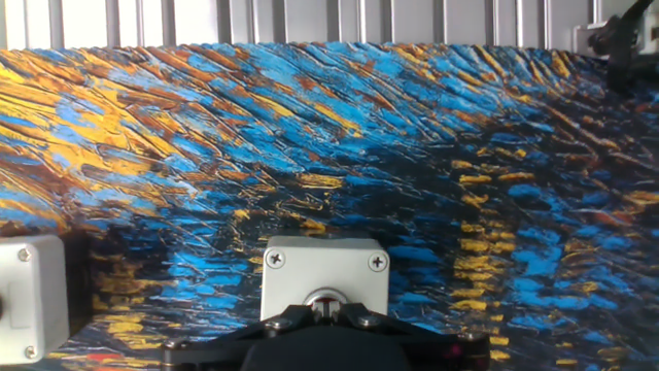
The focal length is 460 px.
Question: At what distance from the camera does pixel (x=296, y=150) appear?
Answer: 0.348 meters

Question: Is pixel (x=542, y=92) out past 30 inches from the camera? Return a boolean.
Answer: false

